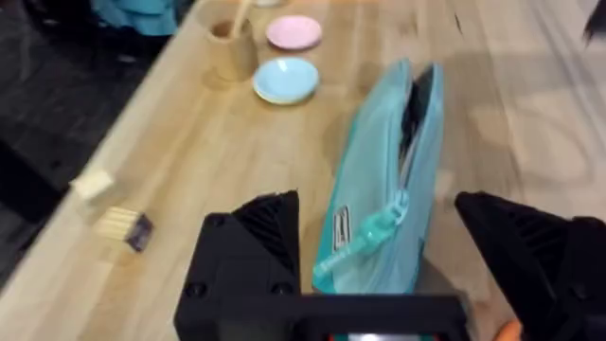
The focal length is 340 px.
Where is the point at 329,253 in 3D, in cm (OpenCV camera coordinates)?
(2.3, 6.1, 26.5)

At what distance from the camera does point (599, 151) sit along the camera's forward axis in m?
0.35

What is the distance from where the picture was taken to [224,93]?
0.44 m

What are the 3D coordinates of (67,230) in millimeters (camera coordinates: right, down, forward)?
(-224, 55, 332)

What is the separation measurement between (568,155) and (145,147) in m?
0.45

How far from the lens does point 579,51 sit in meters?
0.45

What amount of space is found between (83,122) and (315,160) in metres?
1.73

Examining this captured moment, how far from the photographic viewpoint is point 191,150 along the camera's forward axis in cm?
38.3

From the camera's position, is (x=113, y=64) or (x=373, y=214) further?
(x=113, y=64)

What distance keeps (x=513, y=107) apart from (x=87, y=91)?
202.7cm

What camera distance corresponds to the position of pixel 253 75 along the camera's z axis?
45.5 cm

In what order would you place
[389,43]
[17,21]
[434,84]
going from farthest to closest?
[17,21] > [389,43] > [434,84]

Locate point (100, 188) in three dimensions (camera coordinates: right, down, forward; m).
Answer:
(-0.187, 0.013, 0.323)

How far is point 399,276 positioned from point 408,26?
399 mm

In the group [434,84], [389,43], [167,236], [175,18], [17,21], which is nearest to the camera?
[434,84]

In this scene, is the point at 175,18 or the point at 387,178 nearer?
the point at 387,178

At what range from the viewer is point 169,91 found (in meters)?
0.45

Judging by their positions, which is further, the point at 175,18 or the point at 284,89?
the point at 175,18

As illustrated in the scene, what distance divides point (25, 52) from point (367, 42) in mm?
2427

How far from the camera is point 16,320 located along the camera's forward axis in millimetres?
284

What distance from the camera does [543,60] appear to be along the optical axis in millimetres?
444

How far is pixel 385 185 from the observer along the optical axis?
0.743ft

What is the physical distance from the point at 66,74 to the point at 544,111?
7.448ft
